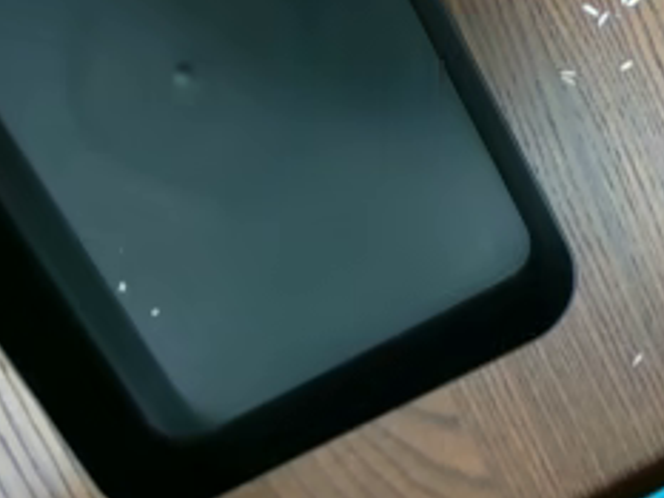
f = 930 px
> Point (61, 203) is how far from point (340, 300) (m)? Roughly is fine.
About 0.11 m.
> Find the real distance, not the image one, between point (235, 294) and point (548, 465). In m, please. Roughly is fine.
About 0.14 m.
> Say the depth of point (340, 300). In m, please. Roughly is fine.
About 0.36 m.
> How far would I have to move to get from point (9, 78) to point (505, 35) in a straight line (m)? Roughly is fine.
About 0.18 m.
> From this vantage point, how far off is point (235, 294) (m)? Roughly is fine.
About 0.36 m.
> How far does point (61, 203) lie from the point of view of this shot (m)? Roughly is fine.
About 0.35 m.
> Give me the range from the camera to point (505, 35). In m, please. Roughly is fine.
About 0.33 m.
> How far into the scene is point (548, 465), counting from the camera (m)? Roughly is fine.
About 0.37 m.
